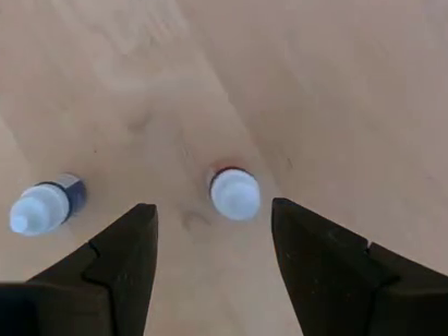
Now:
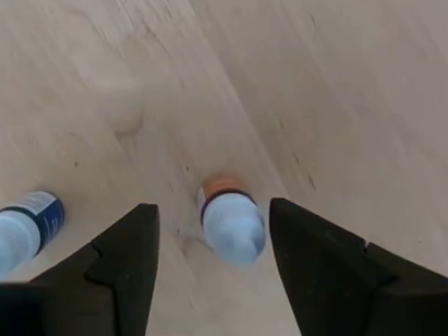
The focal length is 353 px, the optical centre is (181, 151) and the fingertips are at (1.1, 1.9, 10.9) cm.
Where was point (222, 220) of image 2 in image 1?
[227, 187]
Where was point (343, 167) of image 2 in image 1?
[318, 153]
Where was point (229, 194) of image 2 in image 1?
[231, 170]
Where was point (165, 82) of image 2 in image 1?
[166, 83]
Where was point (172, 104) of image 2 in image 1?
[173, 101]
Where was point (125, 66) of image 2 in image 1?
[135, 71]
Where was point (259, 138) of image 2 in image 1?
[247, 130]
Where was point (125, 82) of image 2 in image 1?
[135, 84]
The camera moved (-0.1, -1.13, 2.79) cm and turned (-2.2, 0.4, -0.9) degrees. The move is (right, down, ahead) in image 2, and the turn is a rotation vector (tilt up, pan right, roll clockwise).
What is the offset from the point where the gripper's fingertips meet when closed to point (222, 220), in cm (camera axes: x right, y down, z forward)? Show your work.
Match in image 1: (227, 187)
Lens distortion: small
With the camera's turn undone = (227, 187) rotated by (2.2, -0.4, 0.9) degrees = (224, 174)
Parallax in y = 174 - 220 = -46 px
Pixels from centre = 174 - 151 = 23 px
Depth = (focal length * move down - pixels from centre * move ahead) / parallax = (353 * (-1.13) - 23 * 2.79) / (-46) = (-398.89 - 64.17) / (-46) = -463.06 / (-46) = 10.1 cm
Right of the camera = (x - centre x) * depth / focal length = (222 - 181) * 10.1 / 353 = 1.2 cm
Down from the camera = (y - centre y) * depth / focal length = (220 - 151) * 10.1 / 353 = 2.0 cm
Offset = (right, down, depth) - fingertips = (1.2, 2.0, 10.1) - (1.1, 1.9, 10.9) = (0.1, 0.1, -0.8) cm
Between the fingers? yes
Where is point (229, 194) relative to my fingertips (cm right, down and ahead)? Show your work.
Match in image 1: (231, 170)
Lens distortion: small
With the camera's turn undone = (231, 170) rotated by (2.2, -0.4, 0.9) degrees = (228, 157)
Parallax in y = 157 - 194 = -37 px
Pixels from centre = 157 - 151 = 6 px
Depth = (focal length * move down - pixels from centre * move ahead) / parallax = (353 * (-1.13) - 6 * 2.79) / (-37) = (-398.89 - 16.74) / (-37) = -415.63 / (-37) = 11.2 cm
Right of the camera = (x - centre x) * depth / focal length = (229 - 181) * 11.2 / 353 = 1.5 cm
Down from the camera = (y - centre y) * depth / focal length = (194 - 151) * 11.2 / 353 = 1.4 cm
Offset = (right, down, depth) - fingertips = (1.5, 1.4, 11.2) - (1.1, 1.9, 10.9) = (0.4, -0.5, 0.3) cm
Between the fingers? yes
